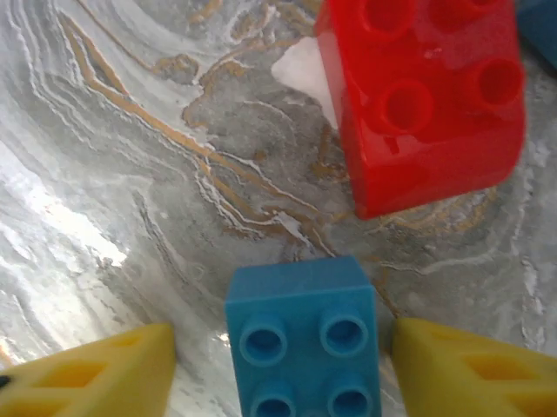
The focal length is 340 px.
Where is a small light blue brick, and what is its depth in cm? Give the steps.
Pixel: (300, 317)
Edges: (231, 343), (376, 336)
Apparent span = √((376 - 231)² + (343 - 336)²) = 145 px
Real span ≈ 3.1 cm
Distance from the camera = focal length · real span / apparent span = 340 · 3.1 / 145 = 7.3 cm
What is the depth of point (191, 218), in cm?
8.6
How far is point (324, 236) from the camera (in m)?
0.087
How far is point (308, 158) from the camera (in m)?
0.083
